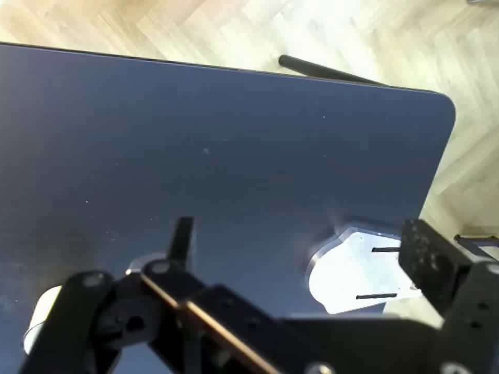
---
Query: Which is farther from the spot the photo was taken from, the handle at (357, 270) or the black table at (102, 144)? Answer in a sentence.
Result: Of the handle at (357, 270) and the black table at (102, 144), the more distant from the viewpoint is the handle.
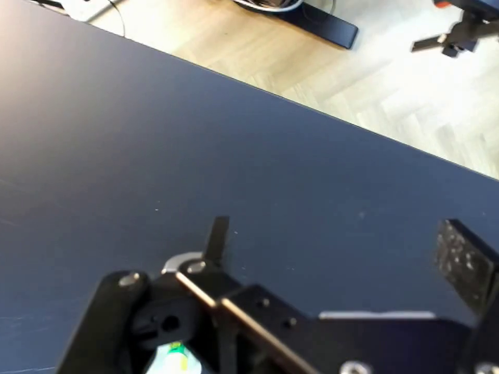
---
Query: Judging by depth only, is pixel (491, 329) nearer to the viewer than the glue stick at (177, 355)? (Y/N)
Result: Y
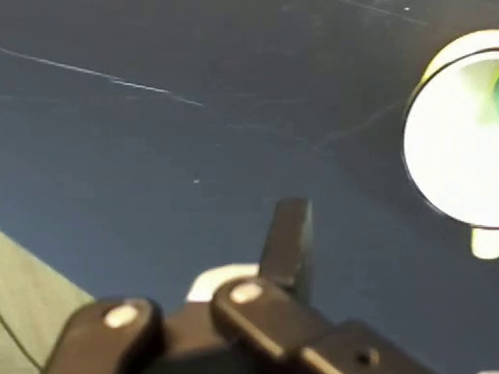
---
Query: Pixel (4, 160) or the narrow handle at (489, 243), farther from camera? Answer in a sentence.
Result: As for pixel (4, 160) and the narrow handle at (489, 243), the farther away is pixel (4, 160).
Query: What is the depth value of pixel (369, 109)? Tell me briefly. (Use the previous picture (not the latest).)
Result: The photo places pixel (369, 109) at a depth of 1364 mm.
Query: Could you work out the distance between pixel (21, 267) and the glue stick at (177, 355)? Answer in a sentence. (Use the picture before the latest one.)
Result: The 3D distance between pixel (21, 267) and the glue stick at (177, 355) comes to 277 mm.
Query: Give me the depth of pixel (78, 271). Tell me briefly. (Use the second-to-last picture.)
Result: Pixel (78, 271) appears at a camera distance of 590 mm.
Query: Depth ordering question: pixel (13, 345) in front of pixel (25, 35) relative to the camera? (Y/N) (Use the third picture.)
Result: N
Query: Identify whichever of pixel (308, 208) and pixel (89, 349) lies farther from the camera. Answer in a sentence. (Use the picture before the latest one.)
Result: Between pixel (308, 208) and pixel (89, 349), the one lying at greater depth is pixel (308, 208).
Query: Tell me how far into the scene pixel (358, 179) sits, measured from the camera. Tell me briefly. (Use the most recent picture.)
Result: From the lens, pixel (358, 179) is about 451 mm away.
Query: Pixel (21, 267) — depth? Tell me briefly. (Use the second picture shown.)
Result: Measured from the camera, pixel (21, 267) is 587 mm away.
